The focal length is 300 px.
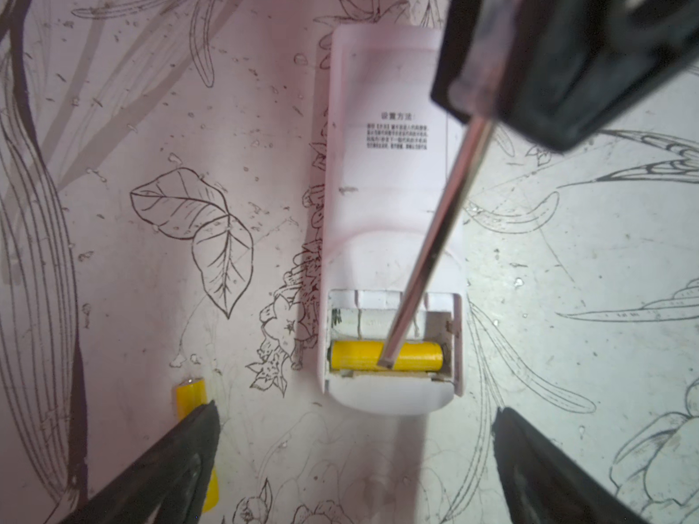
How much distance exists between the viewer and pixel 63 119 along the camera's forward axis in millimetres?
132

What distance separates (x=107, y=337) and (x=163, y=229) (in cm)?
4.7

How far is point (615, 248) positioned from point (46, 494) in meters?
0.25

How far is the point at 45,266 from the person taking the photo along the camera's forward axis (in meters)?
0.13

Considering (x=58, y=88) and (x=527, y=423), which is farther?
(x=58, y=88)

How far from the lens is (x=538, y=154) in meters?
0.14

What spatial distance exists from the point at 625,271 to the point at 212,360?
0.18m

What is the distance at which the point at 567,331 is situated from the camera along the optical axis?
0.13 m

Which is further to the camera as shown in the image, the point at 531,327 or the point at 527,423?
the point at 531,327

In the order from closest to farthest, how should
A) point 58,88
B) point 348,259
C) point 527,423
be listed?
point 527,423, point 348,259, point 58,88

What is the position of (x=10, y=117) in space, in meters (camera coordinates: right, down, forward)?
(-0.149, -0.060, 0.132)

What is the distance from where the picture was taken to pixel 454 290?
112mm

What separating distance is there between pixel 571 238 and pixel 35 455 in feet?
0.78

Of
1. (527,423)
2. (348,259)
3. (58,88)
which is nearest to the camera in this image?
(527,423)

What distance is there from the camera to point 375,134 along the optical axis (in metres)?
0.12

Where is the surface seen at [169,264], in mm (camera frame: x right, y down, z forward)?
(-76, 1, 127)

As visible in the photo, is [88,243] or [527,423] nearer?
[527,423]

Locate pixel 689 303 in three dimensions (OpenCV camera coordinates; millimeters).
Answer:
(152, 17, 131)

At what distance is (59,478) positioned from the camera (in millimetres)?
119

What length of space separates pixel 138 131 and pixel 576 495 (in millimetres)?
185

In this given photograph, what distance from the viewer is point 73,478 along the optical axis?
11.9 centimetres

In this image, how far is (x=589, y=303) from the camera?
0.13 m
